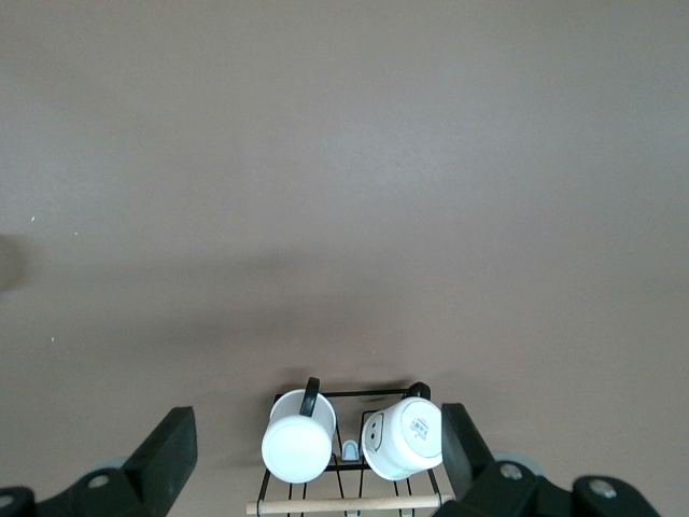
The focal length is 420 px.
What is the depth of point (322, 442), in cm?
52.5
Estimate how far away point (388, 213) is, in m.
0.614
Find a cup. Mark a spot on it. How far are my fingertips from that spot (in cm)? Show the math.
Where the fingertips would meet: pixel (319, 411), depth ≈ 16.4 cm
Cup: pixel (297, 438), depth ≈ 51.9 cm
Forward = object depth - fingertip depth = 51.9 - 16.4 = 35.5 cm
Right of the fingertips ≈ -5.1 cm
Down from the fingertips ≈ 16.4 cm
Straight-line distance = sqrt(forward^2 + right^2 + down^2) = sqrt(35.5^2 + (-5.1)^2 + 16.4^2) = 39.4 cm
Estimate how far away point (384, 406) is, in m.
0.663
